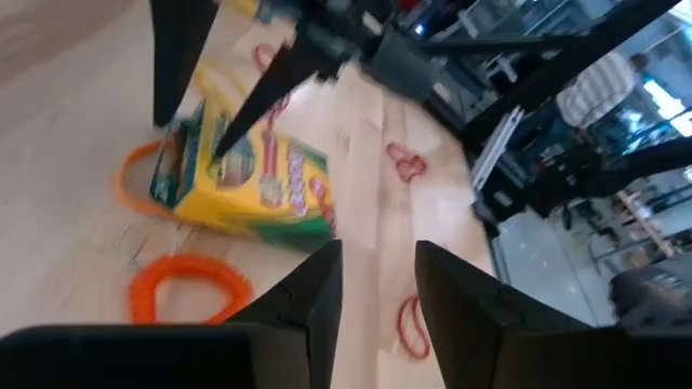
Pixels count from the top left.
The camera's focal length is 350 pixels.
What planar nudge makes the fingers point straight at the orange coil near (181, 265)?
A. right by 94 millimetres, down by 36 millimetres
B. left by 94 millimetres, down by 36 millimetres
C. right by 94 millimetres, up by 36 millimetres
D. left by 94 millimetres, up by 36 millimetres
B. left by 94 millimetres, down by 36 millimetres
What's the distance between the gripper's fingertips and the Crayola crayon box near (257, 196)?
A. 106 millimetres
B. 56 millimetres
A. 106 millimetres
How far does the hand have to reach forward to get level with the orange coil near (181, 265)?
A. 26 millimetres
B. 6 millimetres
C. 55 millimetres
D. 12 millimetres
C. 55 millimetres
